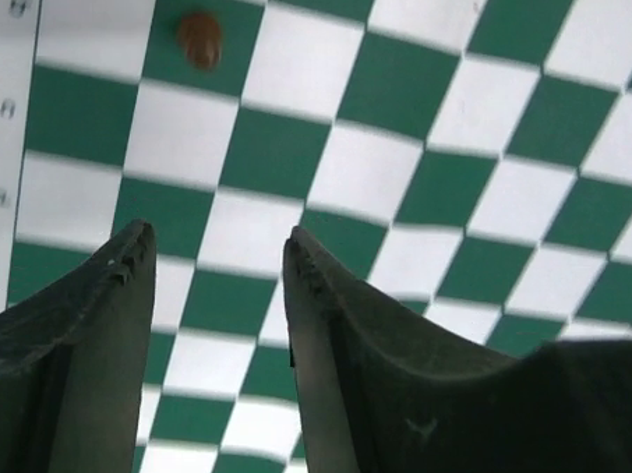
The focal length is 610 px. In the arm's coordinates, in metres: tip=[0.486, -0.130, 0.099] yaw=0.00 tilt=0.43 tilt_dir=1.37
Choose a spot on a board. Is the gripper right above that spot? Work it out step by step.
Board: pixel (509, 96)
Going straight down, the gripper lands at: (199, 114)
Offset right in the image ≈ 0.118 m
Offset up in the image ≈ 0.004 m
Image right, in the arm's axes = (cos(yaw), sin(yaw)) = (cos(0.00), sin(0.00)) = (1.000, 0.000)
Image up, in the arm's axes = (-sin(yaw), cos(yaw)) = (0.000, 1.000)
Move = offset right × image right + offset up × image up = 0.118 × (1.000, 0.000) + 0.004 × (0.000, 1.000) = (0.118, 0.004) m
Goal = tip + move = (0.486, -0.130) + (0.118, 0.004) = (0.604, -0.126) m
Length of the move = √(0.118² + 0.004²) = 0.118 m
Lined up (within 0.02 m)? 0.118 ≥ 0.02, so no
